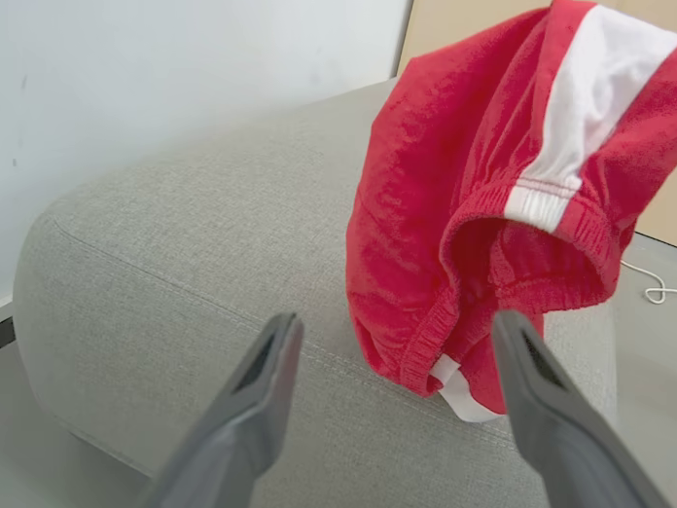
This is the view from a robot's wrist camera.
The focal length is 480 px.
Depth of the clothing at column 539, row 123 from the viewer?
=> The depth is 183 mm.
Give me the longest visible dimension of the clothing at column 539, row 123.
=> Roughly 210 mm at its longest.
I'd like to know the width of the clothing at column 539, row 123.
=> Approximately 129 mm.
